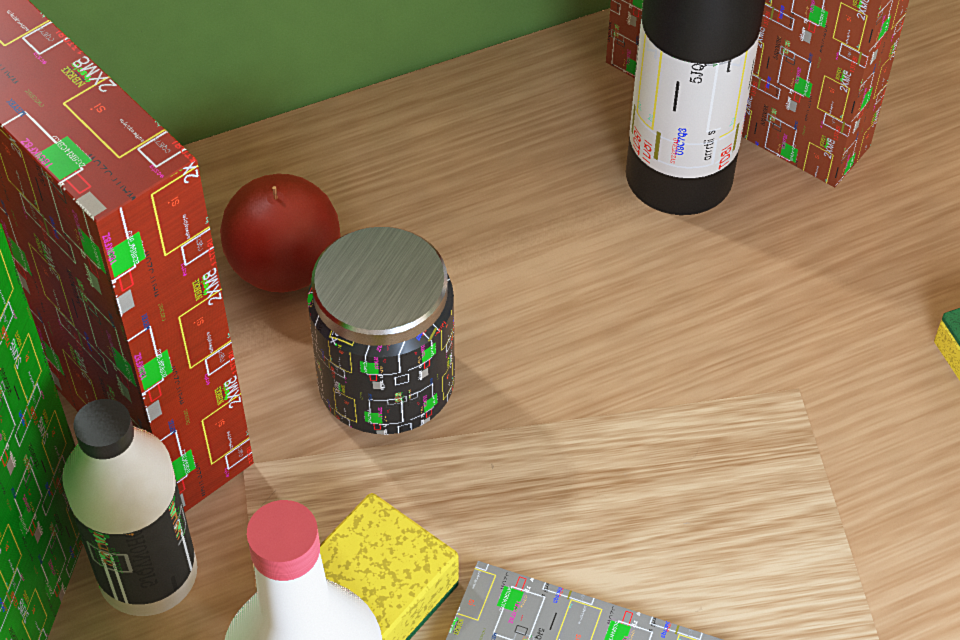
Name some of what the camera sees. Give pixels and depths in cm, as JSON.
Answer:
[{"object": "jar", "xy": [382, 330], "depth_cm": 106.8}]

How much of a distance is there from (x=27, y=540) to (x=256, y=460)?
0.584 feet

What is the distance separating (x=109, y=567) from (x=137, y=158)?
0.26 meters

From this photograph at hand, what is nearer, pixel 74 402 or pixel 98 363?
pixel 98 363

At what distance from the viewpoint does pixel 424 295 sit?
108.3 centimetres

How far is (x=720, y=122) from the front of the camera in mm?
1191

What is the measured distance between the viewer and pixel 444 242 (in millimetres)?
1249

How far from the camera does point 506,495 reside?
1.13m

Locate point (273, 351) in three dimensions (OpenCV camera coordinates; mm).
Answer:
(-135, 21, 1195)

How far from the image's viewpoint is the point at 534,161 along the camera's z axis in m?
1.29

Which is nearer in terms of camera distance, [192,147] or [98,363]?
[98,363]

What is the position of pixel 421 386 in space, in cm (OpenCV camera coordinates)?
(-3.6, 4.1, 112.0)

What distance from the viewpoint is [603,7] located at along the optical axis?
1.38m

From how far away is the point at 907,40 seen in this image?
1362mm

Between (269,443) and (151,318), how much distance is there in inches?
8.14

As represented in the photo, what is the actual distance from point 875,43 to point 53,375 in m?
0.57

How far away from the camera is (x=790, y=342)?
1200 millimetres

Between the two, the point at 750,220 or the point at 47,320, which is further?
the point at 750,220
